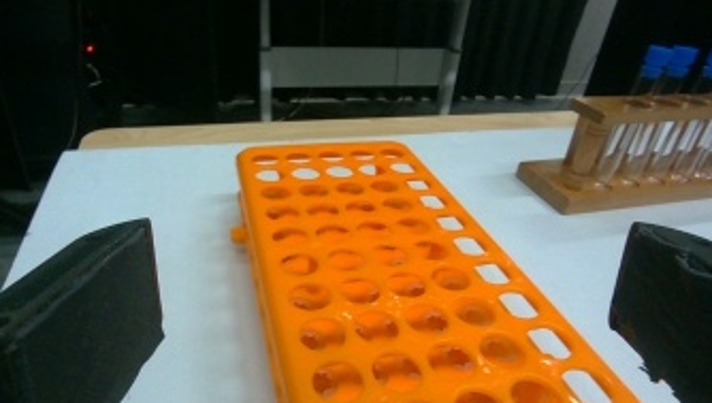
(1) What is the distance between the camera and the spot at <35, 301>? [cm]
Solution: Maybe 6 centimetres.
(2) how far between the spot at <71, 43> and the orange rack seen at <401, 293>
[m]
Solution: Around 1.38 metres.
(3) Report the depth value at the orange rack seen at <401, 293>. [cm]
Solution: Depth: 21 centimetres.
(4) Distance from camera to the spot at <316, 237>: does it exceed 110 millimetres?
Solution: yes
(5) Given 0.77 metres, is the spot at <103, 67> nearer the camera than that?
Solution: no
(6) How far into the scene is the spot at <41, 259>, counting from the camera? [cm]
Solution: It's about 27 centimetres away.
